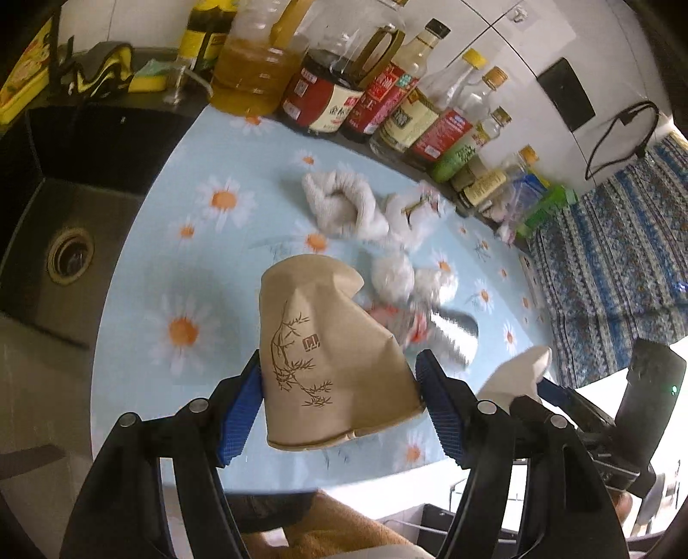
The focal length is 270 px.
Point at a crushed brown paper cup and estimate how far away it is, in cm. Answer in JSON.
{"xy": [338, 377], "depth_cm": 10.1}
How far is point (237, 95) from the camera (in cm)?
26.0
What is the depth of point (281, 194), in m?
0.273
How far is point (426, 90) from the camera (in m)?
0.292
